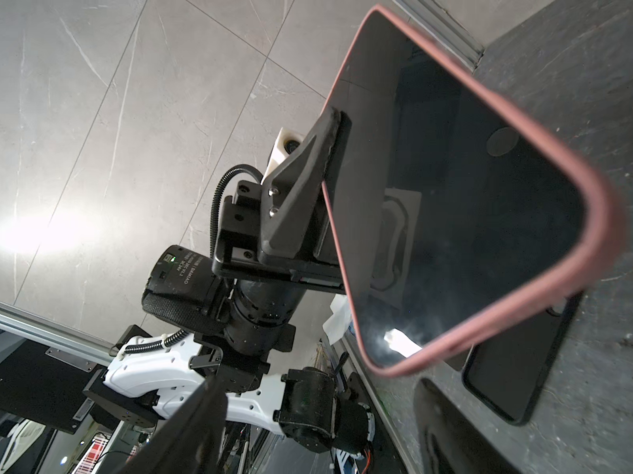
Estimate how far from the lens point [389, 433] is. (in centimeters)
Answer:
37.6 centimeters
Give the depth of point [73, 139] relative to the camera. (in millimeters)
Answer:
557 millimeters
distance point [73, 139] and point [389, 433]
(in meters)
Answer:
0.774 meters
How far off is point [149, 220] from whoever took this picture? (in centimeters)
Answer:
60.3 centimeters
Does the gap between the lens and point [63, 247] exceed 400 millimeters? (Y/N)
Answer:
Y
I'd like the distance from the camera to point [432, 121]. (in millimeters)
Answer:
77 millimeters
